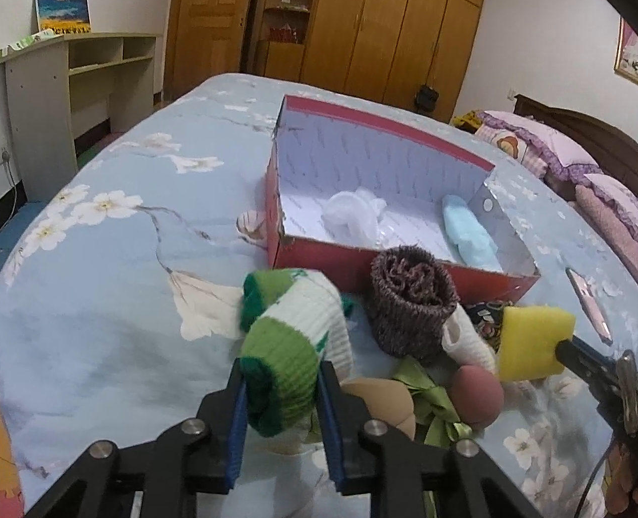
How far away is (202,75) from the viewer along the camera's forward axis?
264.9 cm

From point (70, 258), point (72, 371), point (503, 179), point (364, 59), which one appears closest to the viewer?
point (72, 371)

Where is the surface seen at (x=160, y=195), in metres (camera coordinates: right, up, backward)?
(-0.143, 0.062, -0.250)

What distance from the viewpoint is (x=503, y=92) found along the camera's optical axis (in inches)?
80.06

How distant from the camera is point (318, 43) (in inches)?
90.17

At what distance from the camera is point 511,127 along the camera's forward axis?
1285 mm

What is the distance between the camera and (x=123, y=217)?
21.2cm

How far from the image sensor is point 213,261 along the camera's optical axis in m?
0.21

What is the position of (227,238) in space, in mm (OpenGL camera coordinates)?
(-71, 16, -231)

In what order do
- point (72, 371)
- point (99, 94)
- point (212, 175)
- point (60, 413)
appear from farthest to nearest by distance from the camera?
point (99, 94)
point (212, 175)
point (72, 371)
point (60, 413)

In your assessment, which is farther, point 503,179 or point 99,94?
point 99,94

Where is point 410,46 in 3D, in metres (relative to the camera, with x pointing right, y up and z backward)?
(0.945, 2.057, -2.330)

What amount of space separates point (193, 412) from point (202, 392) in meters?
0.01

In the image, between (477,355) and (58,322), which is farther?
(477,355)

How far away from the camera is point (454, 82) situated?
256.1cm

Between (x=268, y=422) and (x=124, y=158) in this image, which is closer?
(x=268, y=422)

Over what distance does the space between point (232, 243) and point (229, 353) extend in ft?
0.31

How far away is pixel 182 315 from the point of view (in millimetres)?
170

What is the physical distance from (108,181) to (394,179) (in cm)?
32.3

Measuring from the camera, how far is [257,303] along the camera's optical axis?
0.16 meters

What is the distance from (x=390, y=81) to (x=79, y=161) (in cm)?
269.3

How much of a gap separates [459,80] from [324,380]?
11.317 feet

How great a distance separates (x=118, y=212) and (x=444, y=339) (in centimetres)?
26.8
